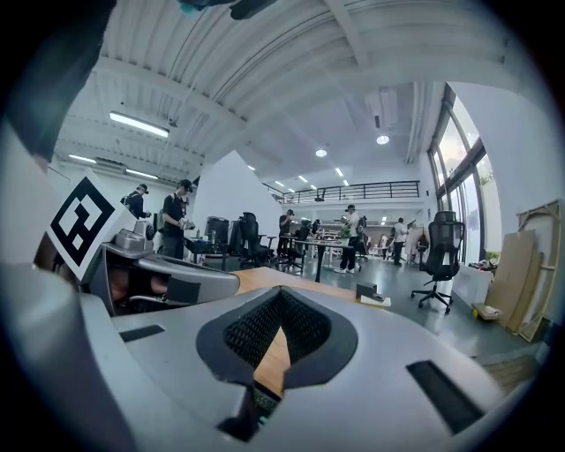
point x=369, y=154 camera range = 4.95 m
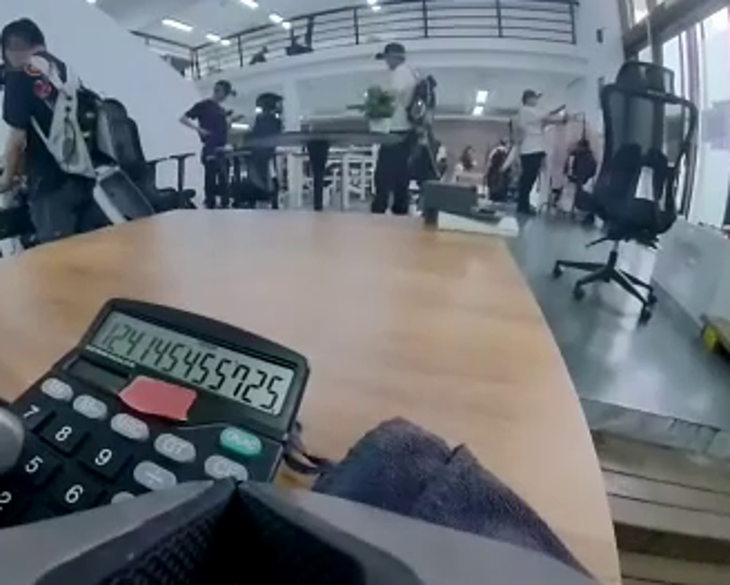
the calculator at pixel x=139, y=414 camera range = 0.10 m
